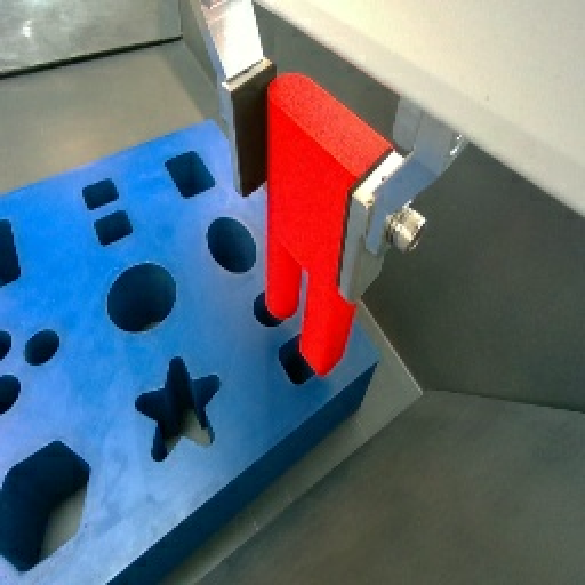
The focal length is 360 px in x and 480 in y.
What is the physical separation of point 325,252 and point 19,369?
0.180m

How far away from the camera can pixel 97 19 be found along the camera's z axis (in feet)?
1.524

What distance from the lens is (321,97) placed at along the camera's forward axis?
126 millimetres

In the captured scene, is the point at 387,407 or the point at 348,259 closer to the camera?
the point at 348,259

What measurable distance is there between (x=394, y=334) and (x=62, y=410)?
0.740 feet

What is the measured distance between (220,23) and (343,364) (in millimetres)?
150

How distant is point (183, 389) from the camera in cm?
23.0

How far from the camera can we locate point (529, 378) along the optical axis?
0.675ft

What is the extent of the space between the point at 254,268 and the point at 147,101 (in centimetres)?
28.3

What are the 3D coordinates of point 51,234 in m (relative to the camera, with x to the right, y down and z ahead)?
(-0.164, -0.031, 0.248)

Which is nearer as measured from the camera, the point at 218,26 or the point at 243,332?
the point at 218,26

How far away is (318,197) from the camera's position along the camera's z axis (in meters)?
0.126

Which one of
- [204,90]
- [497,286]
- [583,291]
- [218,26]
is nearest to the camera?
[218,26]

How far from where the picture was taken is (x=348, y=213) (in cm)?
11.7

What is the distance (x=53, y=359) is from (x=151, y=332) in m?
0.054

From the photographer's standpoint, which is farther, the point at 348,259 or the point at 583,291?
the point at 583,291

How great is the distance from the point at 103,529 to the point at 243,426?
73 millimetres

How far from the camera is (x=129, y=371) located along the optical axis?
7.94 inches

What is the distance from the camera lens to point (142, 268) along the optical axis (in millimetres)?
243

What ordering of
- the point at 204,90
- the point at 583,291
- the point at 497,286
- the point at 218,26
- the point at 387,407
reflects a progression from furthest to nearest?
the point at 204,90
the point at 387,407
the point at 497,286
the point at 583,291
the point at 218,26

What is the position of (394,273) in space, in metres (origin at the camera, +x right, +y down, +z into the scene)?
(0.084, -0.011, 0.275)

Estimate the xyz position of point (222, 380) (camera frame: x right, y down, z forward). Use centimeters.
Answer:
(-3.6, 3.8, 20.4)

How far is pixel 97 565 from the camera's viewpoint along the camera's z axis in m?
0.156
